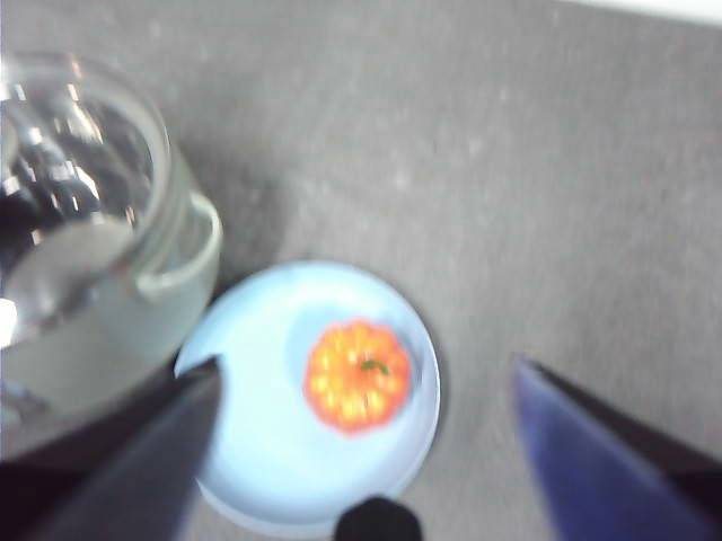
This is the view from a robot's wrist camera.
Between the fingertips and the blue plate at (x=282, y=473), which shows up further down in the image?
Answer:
In the image, the blue plate at (x=282, y=473) appears further down.
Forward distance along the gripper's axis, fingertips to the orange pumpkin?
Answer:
195 mm.
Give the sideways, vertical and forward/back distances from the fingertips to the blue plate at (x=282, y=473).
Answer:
It's 64 mm left, 204 mm down and 179 mm forward.
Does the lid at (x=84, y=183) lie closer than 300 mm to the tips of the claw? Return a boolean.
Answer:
false
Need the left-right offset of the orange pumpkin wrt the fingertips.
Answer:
From here, 7 mm left.
